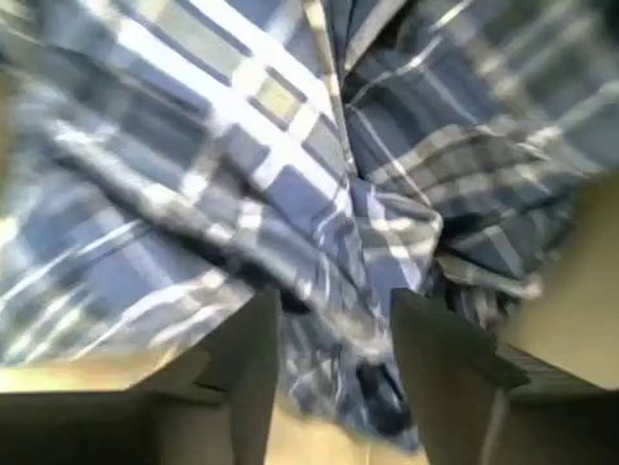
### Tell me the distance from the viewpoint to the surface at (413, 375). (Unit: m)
0.09 m

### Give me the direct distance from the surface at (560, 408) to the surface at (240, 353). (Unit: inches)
2 in

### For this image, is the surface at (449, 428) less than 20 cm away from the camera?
Yep

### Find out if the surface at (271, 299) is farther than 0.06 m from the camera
Yep

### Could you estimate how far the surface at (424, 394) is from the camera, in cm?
8 cm

